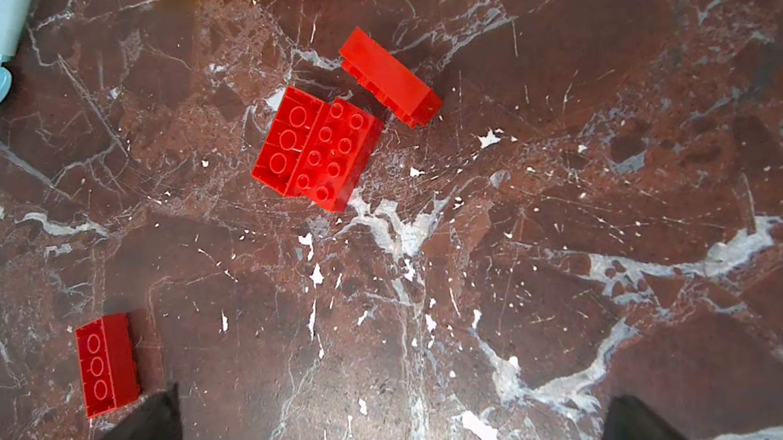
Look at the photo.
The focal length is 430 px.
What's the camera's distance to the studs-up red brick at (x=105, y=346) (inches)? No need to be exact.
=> 13 in, roughly.
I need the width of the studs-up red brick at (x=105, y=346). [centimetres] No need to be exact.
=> Maybe 4 cm.
